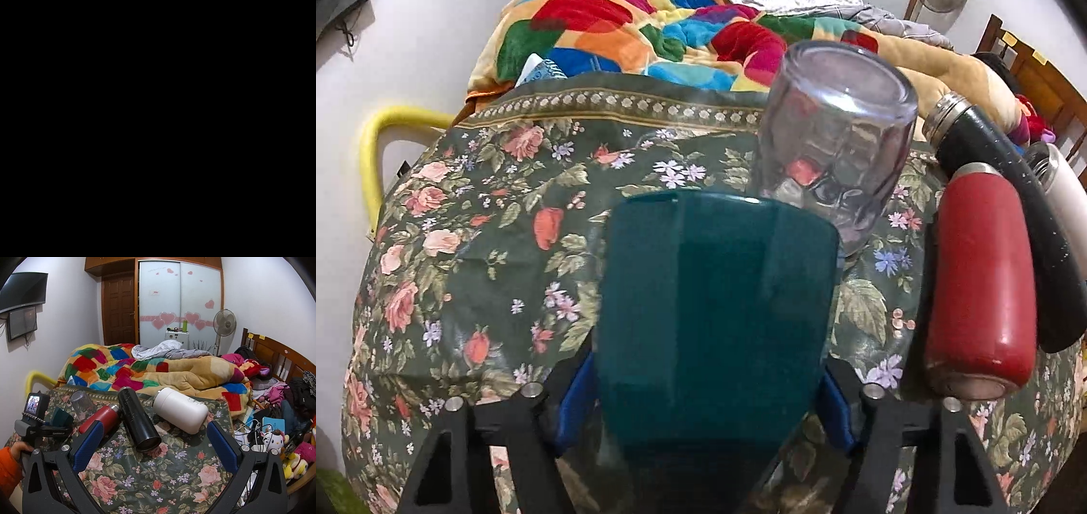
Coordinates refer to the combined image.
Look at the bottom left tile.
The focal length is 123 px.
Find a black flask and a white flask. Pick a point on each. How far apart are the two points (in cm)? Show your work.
Black flask: at (138, 417), depth: about 27.1 cm
White flask: at (179, 409), depth: about 27.4 cm
Offset in the image plane: about 9.7 cm
Depth offset = 27.4 - 27.1 = 0.3 cm
Distance = sqrt(offset in the image plane^2 + depth offset^2) = sqrt(9.7^2 + 0.3^2) = 9.7 cm
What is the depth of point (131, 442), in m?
0.28
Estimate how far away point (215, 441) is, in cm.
9.2
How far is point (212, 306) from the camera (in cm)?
160.4
